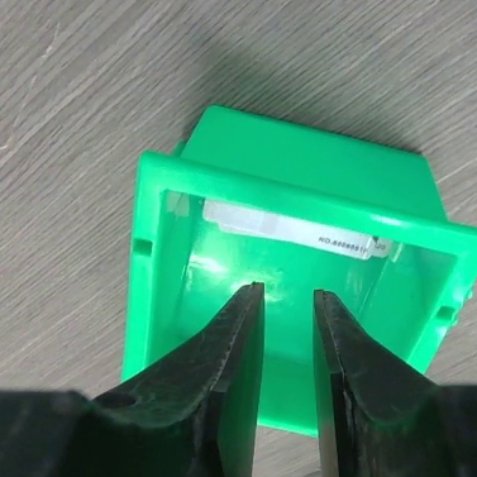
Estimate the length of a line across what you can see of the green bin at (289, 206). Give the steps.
True size ≈ 12.1 cm
Edges: (131, 238), (456, 318)
Apparent size = √((456 − 131)² + (318 − 238)²) = 335 px
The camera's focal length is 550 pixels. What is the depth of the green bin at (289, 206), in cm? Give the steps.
Distance = focal length × true size ÷ apparent size = 550 × 12.1 ÷ 335 = 19.9 cm
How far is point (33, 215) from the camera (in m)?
0.280
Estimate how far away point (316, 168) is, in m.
0.211
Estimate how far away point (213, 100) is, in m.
0.242
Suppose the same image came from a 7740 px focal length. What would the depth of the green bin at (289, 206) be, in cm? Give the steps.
Distance = focal length × true size ÷ apparent size = 7740 × 12.1 ÷ 335 = 279.6 cm
